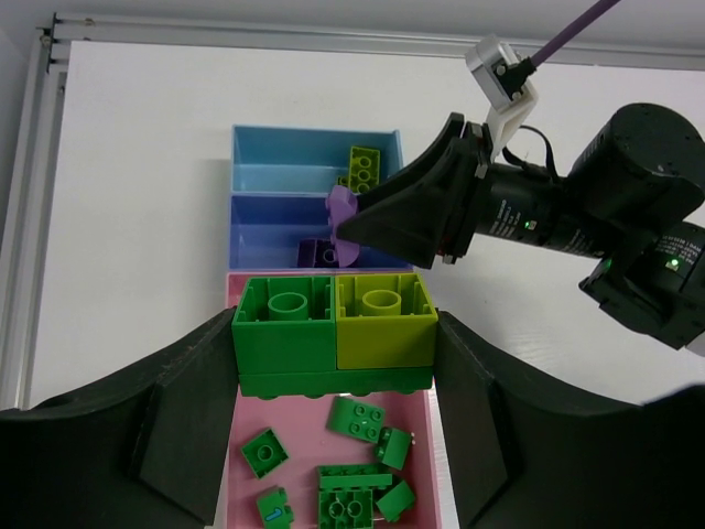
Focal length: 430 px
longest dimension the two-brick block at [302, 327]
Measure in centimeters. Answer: 6.2 cm
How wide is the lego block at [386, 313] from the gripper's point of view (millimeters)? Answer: 31 mm
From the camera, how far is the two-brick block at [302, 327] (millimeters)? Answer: 129 mm
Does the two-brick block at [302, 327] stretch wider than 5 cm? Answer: no
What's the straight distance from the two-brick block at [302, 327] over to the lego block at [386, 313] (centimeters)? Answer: 2.7 cm
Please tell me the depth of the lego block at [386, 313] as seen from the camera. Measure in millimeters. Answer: 136 mm
